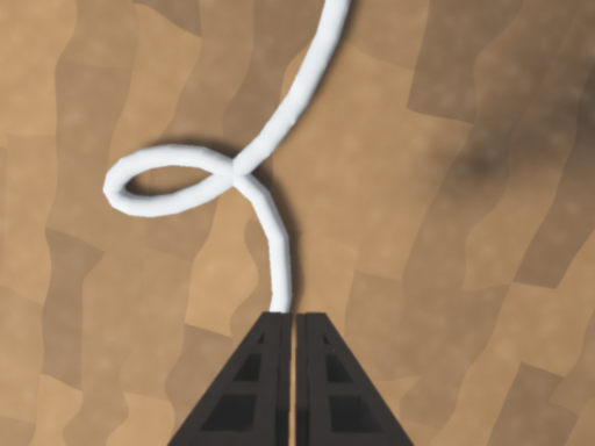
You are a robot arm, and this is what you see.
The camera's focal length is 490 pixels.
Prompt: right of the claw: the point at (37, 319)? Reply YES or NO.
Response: NO

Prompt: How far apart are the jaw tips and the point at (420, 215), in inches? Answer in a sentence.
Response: Measured from the fingertips, the point at (420, 215) is 2.5 inches away.

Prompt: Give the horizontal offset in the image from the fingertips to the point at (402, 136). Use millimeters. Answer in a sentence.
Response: The TCP must translate sideways to align with the point at (402, 136), by 32 millimeters right.

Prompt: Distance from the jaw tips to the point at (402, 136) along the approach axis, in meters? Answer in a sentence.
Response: Looking down the gripper's axis, the fingertips are behind the point at (402, 136) by 0.048 meters.

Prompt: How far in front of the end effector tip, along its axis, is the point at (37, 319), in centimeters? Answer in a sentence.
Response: Ignoring sideways offset, the point at (37, 319) is ahead of the fingertips along the gripper's pointing direction by 5.0 centimeters.

